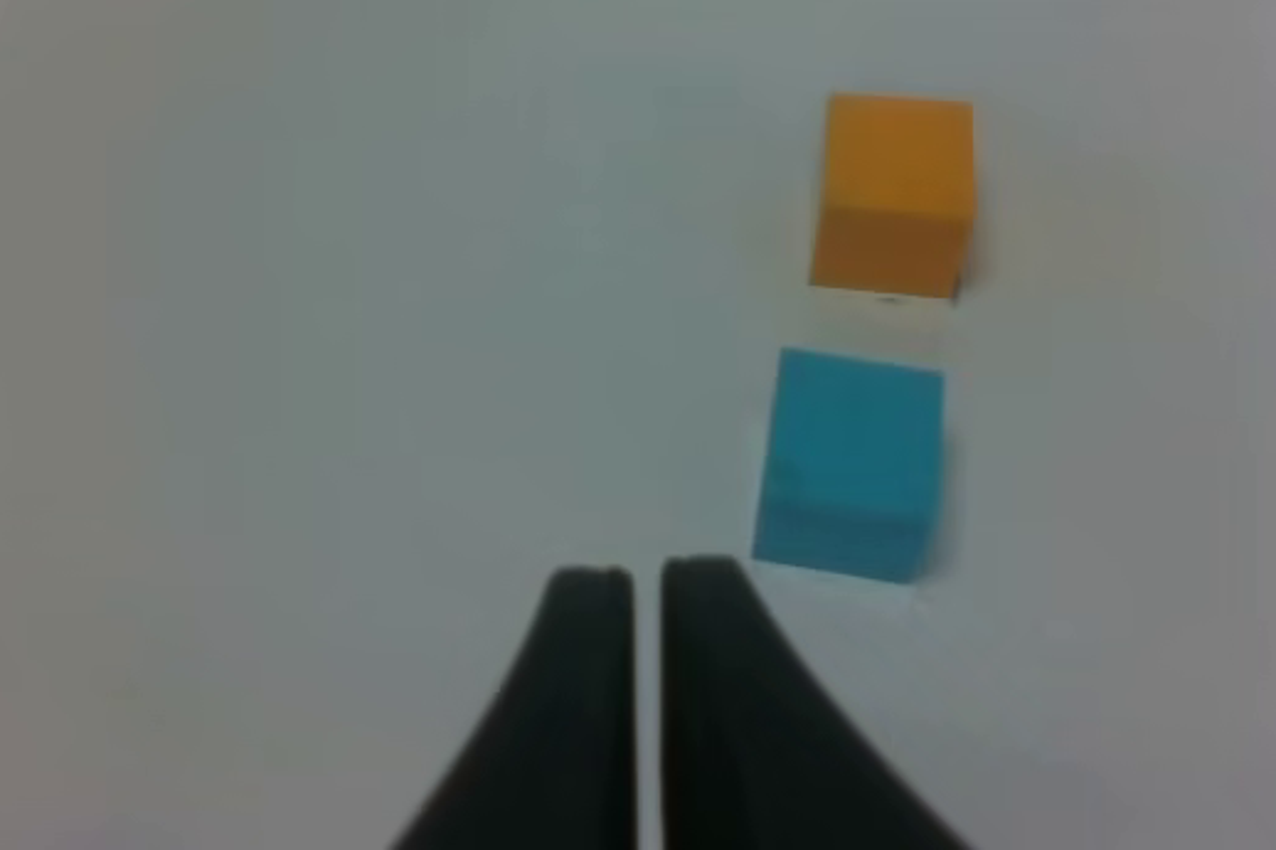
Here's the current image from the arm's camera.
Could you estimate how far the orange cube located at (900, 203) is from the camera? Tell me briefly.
Depth: 0.393 m.
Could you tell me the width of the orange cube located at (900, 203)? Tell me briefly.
Something like 0.040 m.
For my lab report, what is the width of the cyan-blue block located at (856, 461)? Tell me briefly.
I'd estimate 0.040 m.
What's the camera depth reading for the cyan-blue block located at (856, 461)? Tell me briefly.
Its depth is about 0.352 m.
